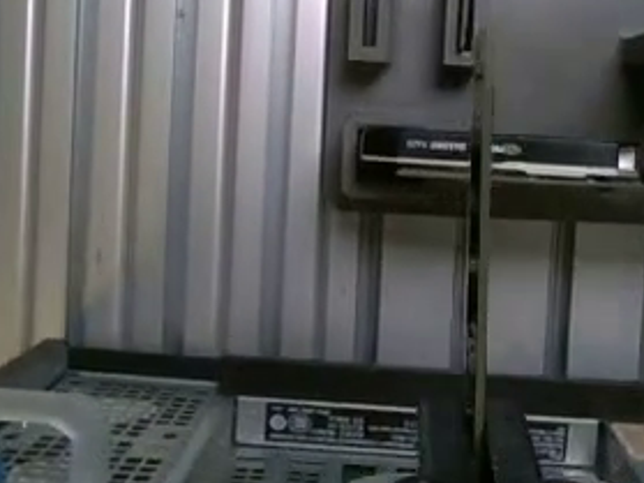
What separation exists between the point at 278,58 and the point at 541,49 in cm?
10.6

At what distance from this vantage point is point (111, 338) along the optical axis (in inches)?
15.19

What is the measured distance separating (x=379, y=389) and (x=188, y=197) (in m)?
0.11

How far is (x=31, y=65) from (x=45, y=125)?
0.99 inches

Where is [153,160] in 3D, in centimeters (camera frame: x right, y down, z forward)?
(-6.8, -3.3, 37.6)

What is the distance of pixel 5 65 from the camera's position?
0.37 metres

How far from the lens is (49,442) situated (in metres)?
0.29

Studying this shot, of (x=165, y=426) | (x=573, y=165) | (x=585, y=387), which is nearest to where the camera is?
(x=573, y=165)

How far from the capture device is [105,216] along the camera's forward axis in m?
0.38

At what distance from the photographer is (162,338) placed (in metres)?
0.39

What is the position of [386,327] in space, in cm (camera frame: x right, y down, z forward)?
(2.7, 3.5, 37.8)

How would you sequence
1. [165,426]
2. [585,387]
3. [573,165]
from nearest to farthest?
[573,165]
[165,426]
[585,387]

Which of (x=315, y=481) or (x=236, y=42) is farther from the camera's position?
(x=236, y=42)

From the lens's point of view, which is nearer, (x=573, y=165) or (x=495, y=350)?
(x=573, y=165)

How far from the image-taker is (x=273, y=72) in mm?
368

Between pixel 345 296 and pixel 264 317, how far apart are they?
0.113ft

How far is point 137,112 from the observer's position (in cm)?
37.4

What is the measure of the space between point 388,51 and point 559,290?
12.2cm

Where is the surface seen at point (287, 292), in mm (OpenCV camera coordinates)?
(-14, 20, 379)

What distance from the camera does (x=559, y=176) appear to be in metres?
0.29

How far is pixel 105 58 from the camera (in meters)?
0.37

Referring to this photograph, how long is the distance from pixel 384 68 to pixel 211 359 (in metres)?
0.14
